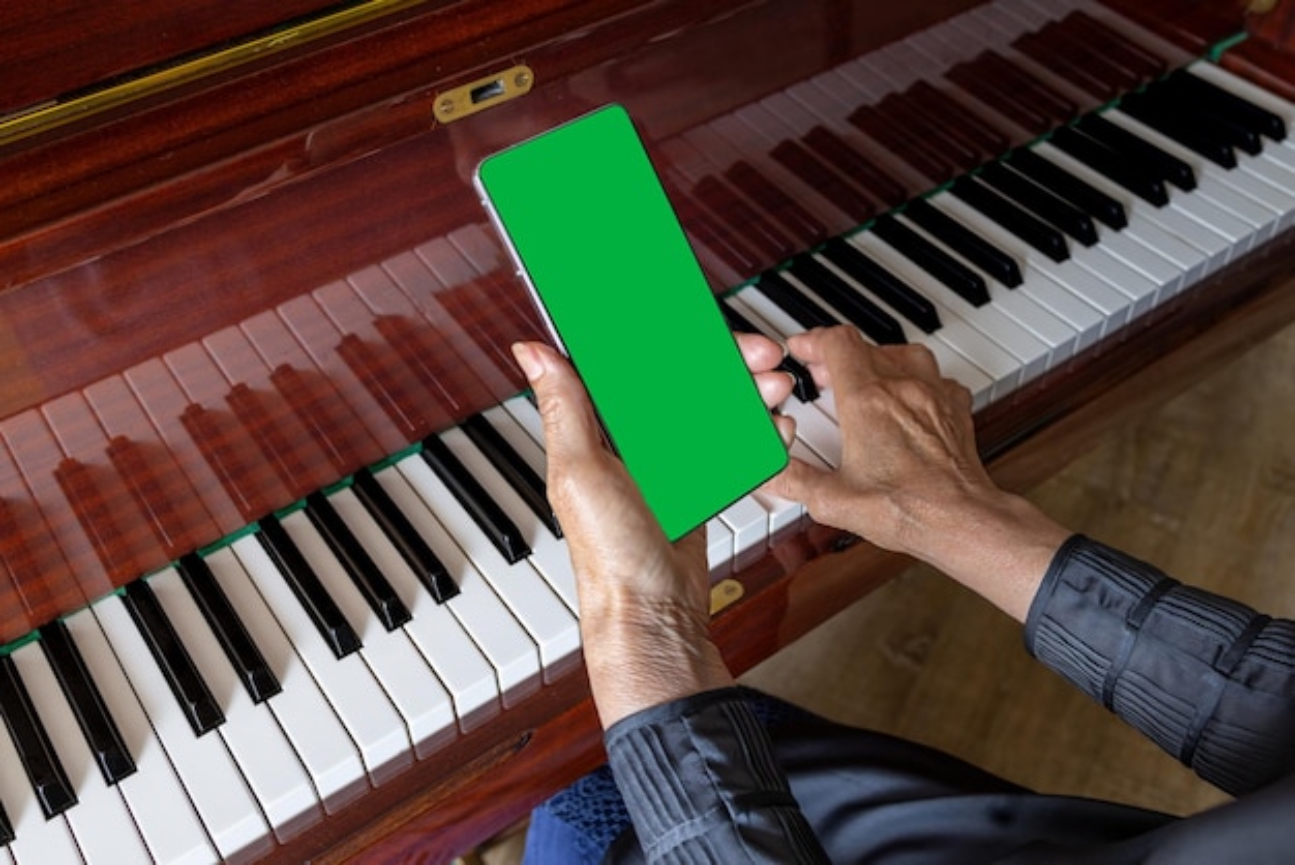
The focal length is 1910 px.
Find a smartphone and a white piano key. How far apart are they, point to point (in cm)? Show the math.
Smartphone: pixel (634, 313), depth ≈ 84.5 cm
White piano key: pixel (243, 719), depth ≈ 90.0 cm
Offset in the image plane ≈ 26.3 cm
Depth offset = 90.0 - 84.5 = 5.5 cm
Straight-line distance = sqrt(offset in the image plane^2 + depth offset^2) = sqrt(26.3^2 + 5.5^2) = 26.9 cm
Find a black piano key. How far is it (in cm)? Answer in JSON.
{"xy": [85, 704], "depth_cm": 89.7}
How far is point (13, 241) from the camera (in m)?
0.799
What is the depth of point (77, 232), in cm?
81.2
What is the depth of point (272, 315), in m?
0.912
